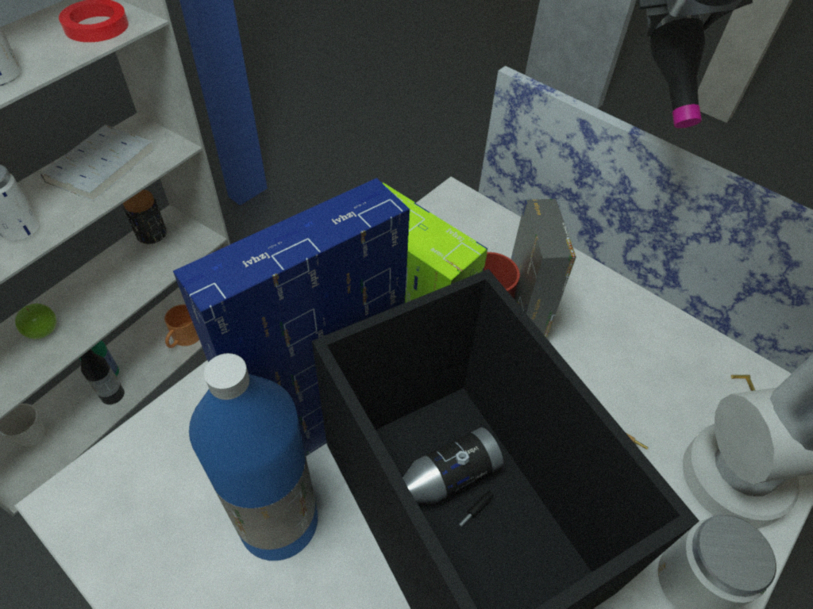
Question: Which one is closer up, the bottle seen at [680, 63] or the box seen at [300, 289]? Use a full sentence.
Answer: Of the box seen at [300, 289] and the bottle seen at [680, 63], the one nearer the lens is the box.

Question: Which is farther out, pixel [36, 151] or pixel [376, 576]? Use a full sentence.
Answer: In this photo, of pixel [36, 151] and pixel [376, 576], the more distant one is pixel [36, 151].

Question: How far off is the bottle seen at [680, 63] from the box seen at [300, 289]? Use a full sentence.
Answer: The Euclidean distance from the box seen at [300, 289] to the bottle seen at [680, 63] measures 53.6 cm.

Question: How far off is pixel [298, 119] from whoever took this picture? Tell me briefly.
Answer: The camera sees pixel [298, 119] at a depth of 241.6 cm.

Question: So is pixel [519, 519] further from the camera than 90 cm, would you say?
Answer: No

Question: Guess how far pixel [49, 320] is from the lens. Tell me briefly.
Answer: Measured from the camera, pixel [49, 320] is 135.8 cm away.

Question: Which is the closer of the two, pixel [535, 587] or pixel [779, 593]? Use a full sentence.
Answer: Of pixel [535, 587] and pixel [779, 593], the shallower in depth is pixel [535, 587].

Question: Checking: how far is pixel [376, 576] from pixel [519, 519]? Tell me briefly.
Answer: Pixel [376, 576] and pixel [519, 519] are 17.2 cm apart.

